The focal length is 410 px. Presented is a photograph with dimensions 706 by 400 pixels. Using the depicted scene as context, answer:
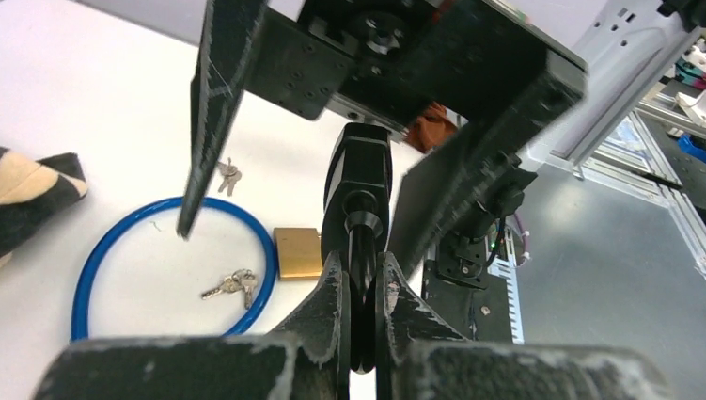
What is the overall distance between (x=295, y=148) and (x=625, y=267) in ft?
1.804

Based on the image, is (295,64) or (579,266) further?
(579,266)

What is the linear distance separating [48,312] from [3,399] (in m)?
0.070

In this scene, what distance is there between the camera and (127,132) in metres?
0.527

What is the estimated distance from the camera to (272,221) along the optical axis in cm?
49.3

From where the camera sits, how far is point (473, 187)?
0.563 ft

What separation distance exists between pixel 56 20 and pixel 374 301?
30.45 inches

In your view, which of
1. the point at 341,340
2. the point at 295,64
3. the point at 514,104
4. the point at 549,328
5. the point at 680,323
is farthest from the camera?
the point at 680,323

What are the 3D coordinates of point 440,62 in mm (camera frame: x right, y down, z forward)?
(35, -55, 162)

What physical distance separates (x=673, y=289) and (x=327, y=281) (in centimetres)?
73.9

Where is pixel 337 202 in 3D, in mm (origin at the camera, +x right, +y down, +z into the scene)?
(-5, 1, 149)

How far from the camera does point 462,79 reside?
6.51 inches

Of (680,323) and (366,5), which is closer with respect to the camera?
(366,5)

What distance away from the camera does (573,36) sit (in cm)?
65.4

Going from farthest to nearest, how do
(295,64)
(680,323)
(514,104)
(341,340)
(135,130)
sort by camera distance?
(680,323)
(135,130)
(295,64)
(514,104)
(341,340)

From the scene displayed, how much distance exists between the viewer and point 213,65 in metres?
0.140

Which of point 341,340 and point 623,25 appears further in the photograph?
point 623,25

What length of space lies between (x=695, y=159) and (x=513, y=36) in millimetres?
1603

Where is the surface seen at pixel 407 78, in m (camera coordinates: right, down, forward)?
(0.023, -0.051, 0.171)

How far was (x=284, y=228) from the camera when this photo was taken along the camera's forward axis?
0.472m

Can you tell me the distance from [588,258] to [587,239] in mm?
46

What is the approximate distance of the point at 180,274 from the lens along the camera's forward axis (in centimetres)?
41.6

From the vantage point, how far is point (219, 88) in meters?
0.143
